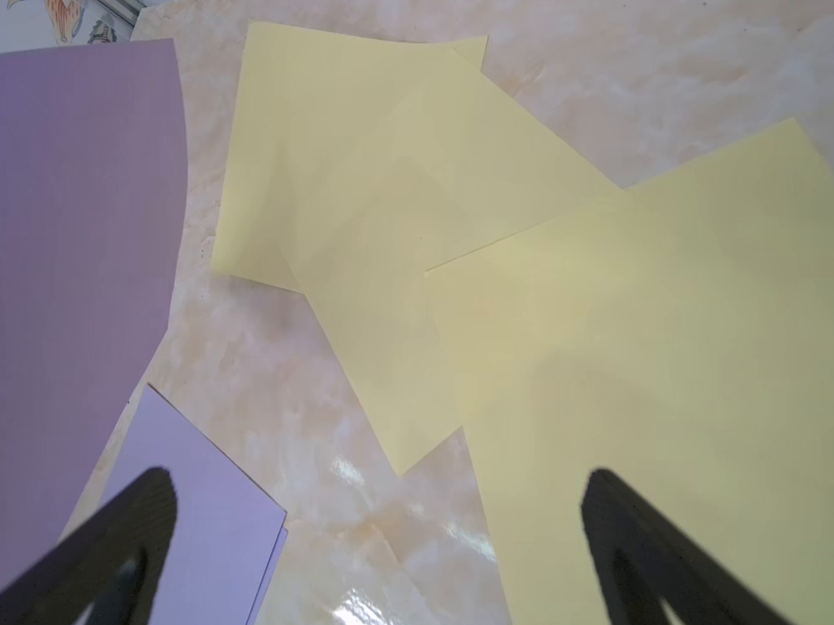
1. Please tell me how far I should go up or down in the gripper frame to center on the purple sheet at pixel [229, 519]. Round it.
Down 8 in
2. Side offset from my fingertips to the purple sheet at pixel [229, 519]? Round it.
Left 4 in
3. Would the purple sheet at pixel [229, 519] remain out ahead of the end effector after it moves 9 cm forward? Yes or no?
Yes
